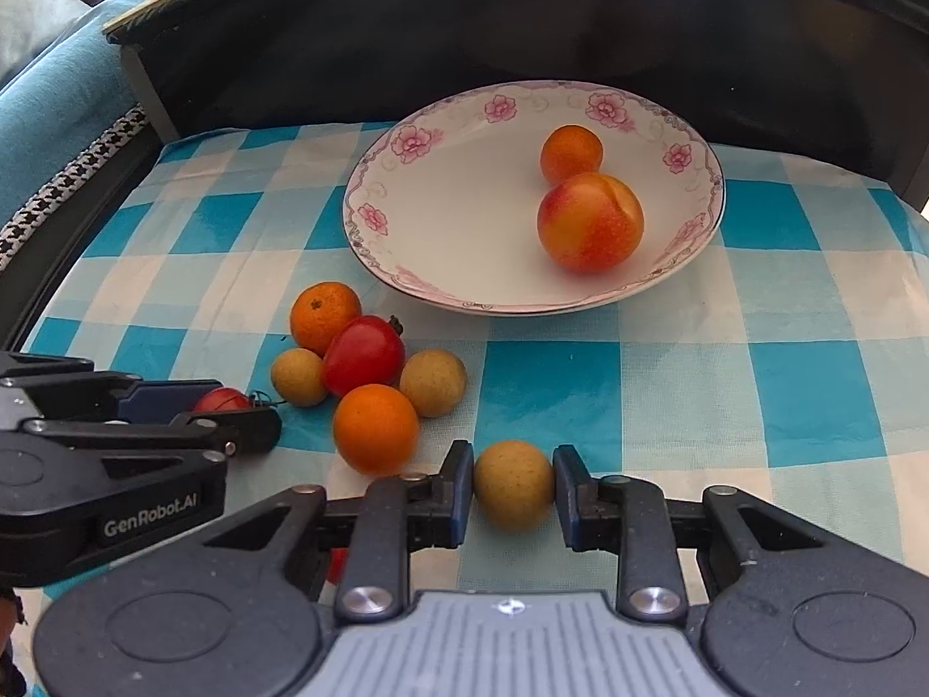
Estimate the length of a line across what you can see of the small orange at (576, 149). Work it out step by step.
Actual size ≈ 3.3 cm
Endpoints: (539, 162), (601, 141)
Size in the image = √((601 − 539)² + (162 − 141)²) = 65 px
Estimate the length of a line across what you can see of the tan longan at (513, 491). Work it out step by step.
Actual size ≈ 2.6 cm
Endpoints: (513, 439), (513, 531)
Size in the image = 531 − 439 = 92 px
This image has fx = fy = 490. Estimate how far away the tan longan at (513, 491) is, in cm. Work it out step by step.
Depth = focal length × actual size / size in the image = 490 × 2.6 / 92 = 13.8 cm
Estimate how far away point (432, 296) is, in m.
0.18
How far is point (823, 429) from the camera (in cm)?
16.2
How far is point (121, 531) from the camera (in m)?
0.08
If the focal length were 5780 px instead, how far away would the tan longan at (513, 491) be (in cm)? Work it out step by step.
Depth = focal length × actual size / size in the image = 5780 × 2.6 / 92 = 163.3 cm
